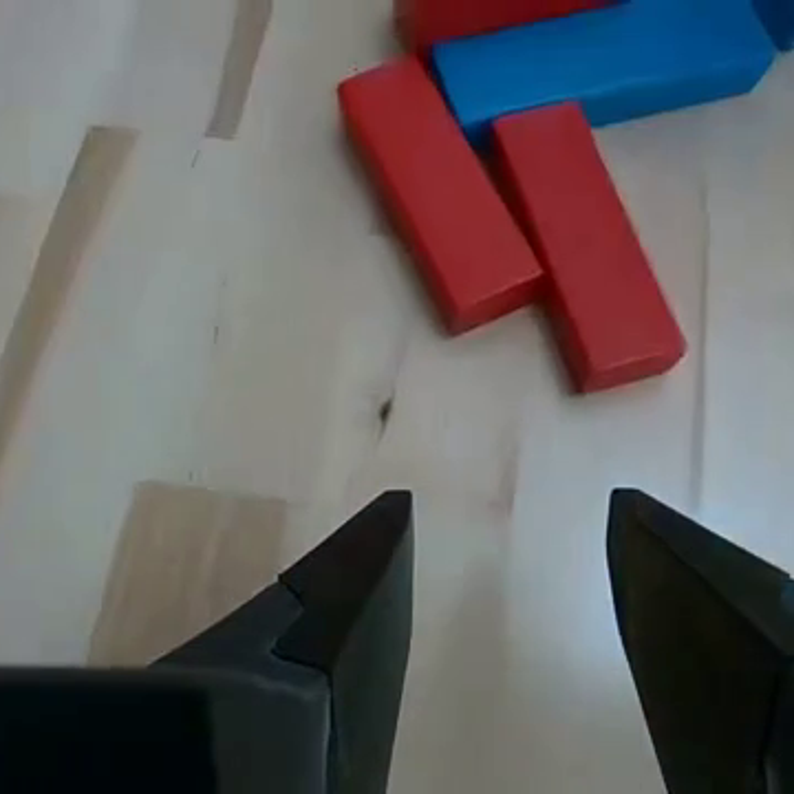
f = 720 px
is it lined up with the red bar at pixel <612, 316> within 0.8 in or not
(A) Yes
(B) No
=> B
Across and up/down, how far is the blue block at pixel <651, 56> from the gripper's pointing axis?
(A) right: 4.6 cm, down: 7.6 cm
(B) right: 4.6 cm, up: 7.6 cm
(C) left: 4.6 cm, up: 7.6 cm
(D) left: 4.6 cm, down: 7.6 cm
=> B
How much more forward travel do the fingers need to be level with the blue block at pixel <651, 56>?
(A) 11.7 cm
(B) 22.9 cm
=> A
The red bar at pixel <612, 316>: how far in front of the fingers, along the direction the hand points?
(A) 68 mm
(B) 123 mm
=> A
